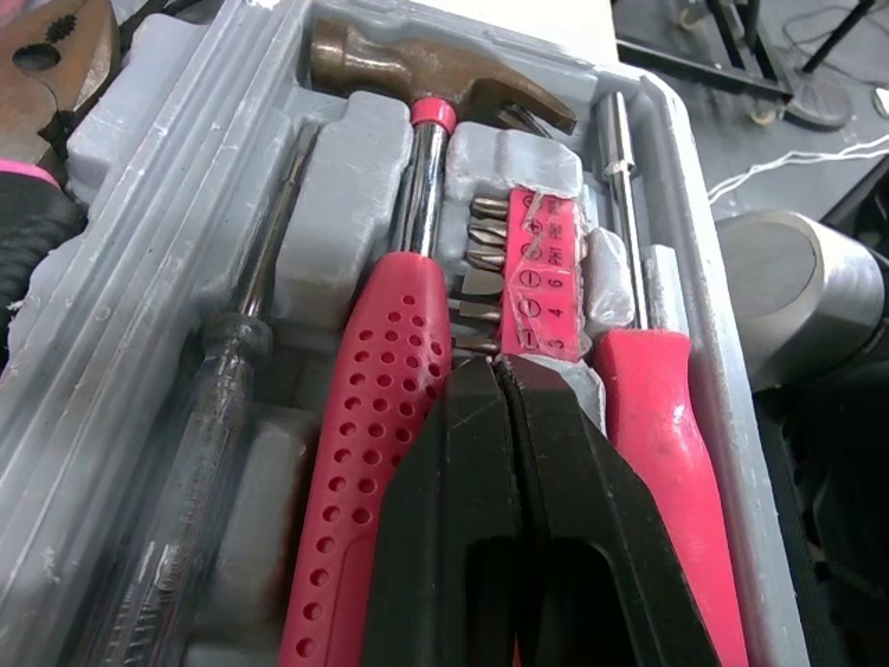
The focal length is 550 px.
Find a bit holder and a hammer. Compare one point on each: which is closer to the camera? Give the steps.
Bit holder: pixel (535, 273), depth ≈ 12.0 cm
Hammer: pixel (416, 63), depth ≈ 14.6 cm
Comparison: 12.0 < 14.6
Answer: bit holder
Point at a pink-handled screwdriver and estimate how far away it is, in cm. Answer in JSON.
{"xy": [667, 417], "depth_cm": 10.4}
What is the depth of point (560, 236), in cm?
12.7
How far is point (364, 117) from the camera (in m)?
0.128
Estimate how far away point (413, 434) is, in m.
0.092
